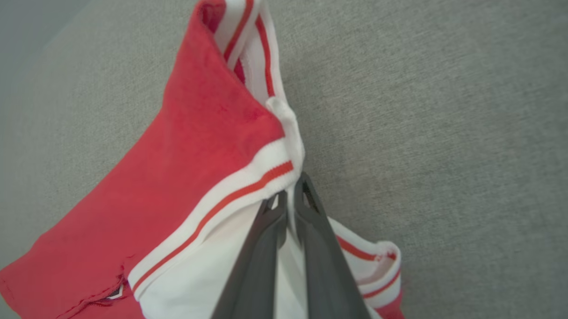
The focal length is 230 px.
Compute the depth of the spot at pixel 429,12 in camera coordinates. 11.0 centimetres
Compute the depth of the spot at pixel 77,121 in camera coordinates. 18.4 centimetres
Compute the depth of the spot at pixel 360,29 in camera coordinates. 11.9 centimetres
Compute the depth of the spot at pixel 492,55 in camera coordinates. 10.1 centimetres
Compute the depth of the spot at pixel 499,226 in camera coordinates. 9.9 centimetres
Compute the depth of the spot at pixel 475,59 in camera coordinates. 10.3 centimetres
what depth is the spot at pixel 68,150 at 18.6 centimetres
Determine the distance from the spot at pixel 360,29 to the spot at pixel 499,226. 11.4 centimetres
